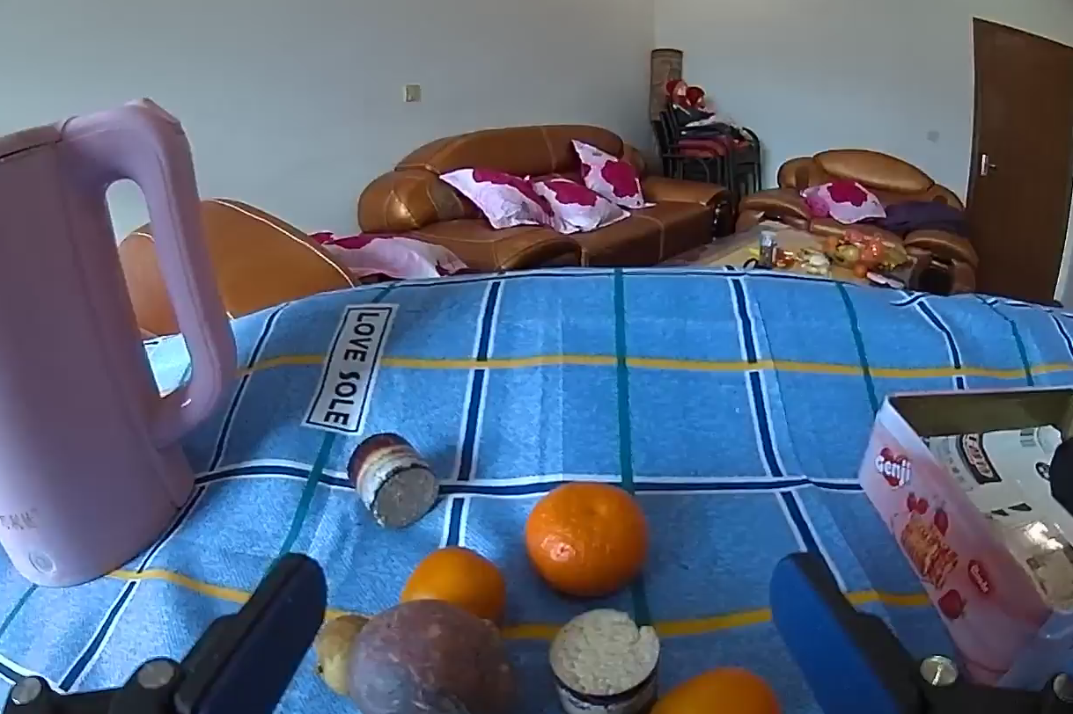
The small can at [392, 479] is approximately 3 centimeters in width.
distance from the pink kettle at [99, 463] to the small can at [392, 479] is roughly 15 centimeters
